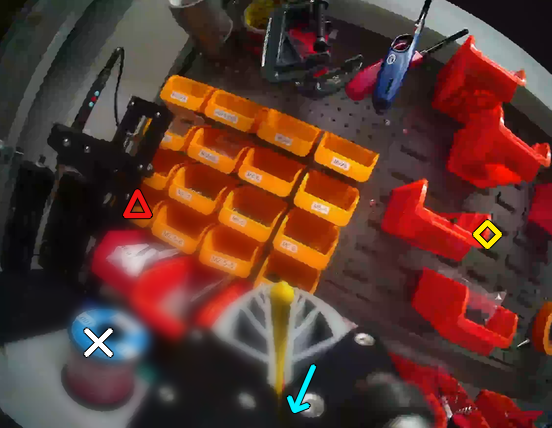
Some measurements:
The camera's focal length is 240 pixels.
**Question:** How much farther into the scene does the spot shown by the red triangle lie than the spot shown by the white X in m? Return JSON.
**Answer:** {"answer_m": 0.135}

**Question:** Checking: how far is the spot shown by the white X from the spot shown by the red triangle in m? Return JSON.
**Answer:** {"answer_m": 0.209}

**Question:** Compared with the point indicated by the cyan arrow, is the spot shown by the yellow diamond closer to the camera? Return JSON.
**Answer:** {"answer": false}

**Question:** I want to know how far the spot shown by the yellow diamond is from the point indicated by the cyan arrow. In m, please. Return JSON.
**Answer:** {"answer_m": 0.329}

